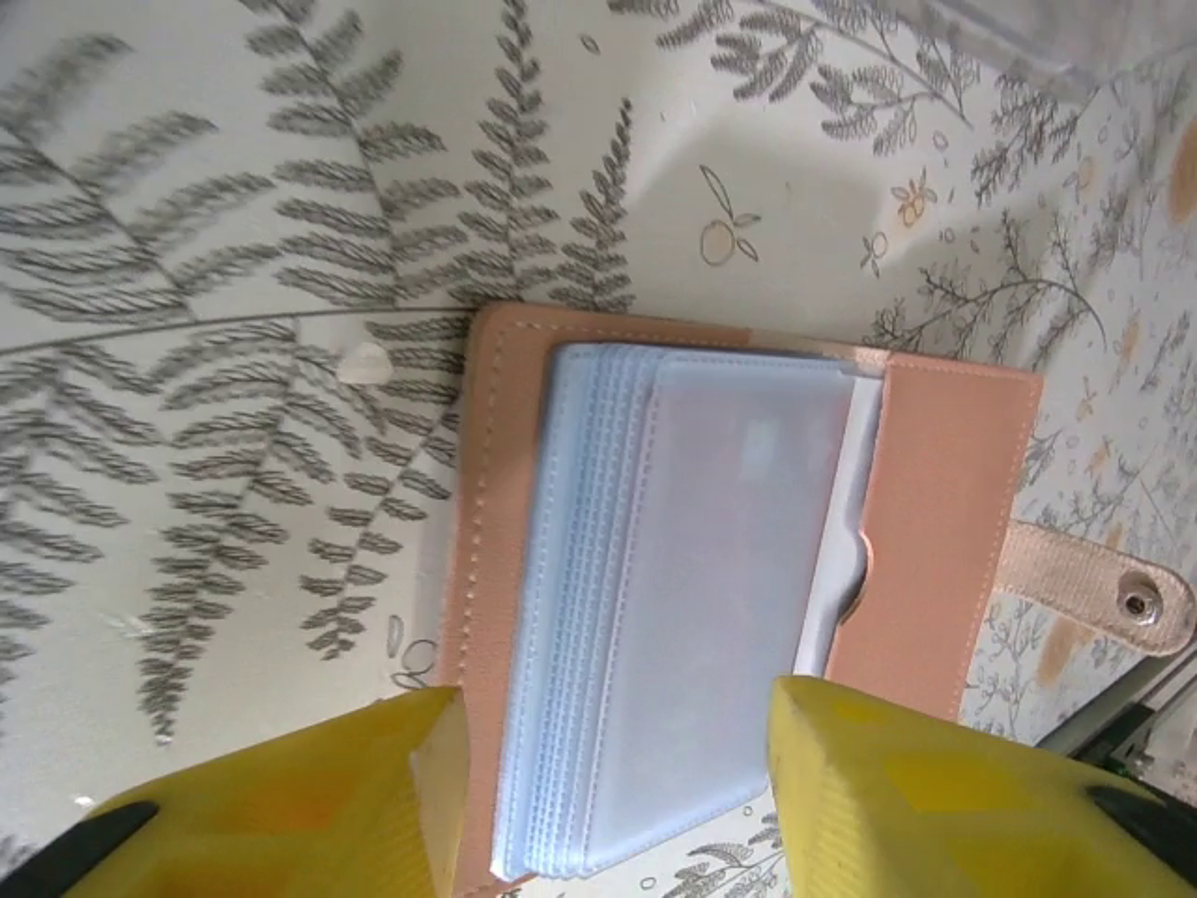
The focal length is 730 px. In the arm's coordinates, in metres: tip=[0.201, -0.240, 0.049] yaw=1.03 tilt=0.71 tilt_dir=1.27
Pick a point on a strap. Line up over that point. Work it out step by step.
Strap: pixel (1115, 593)
Where the gripper would land: (503, 631)
Error right in the image: about 0.147 m
Error up in the image: about -0.028 m (measured in the arm's xy plane; from this camera angle, the point appears above the landing spot)
Image right, in the arm's axes = (cos(yaw), sin(yaw)) = (cos(1.03), sin(1.03)) = (0.515, 0.857)
Image up, in the arm's axes = (-sin(yaw), cos(yaw)) = (-0.857, 0.515)
Move = error right * image right + error up * image up = 0.147 * (0.515, 0.857) + (-0.028) * (-0.857, 0.515) = (0.100, 0.112) m
Goal = tip + move = (0.201, -0.240) + (0.100, 0.112) = (0.301, -0.128) m
Length of the move = sqrt(0.100^2 + 0.112^2) = 0.150 m
Lined up before the move (within 0.02 m)? 0.150 >= 0.02, so no
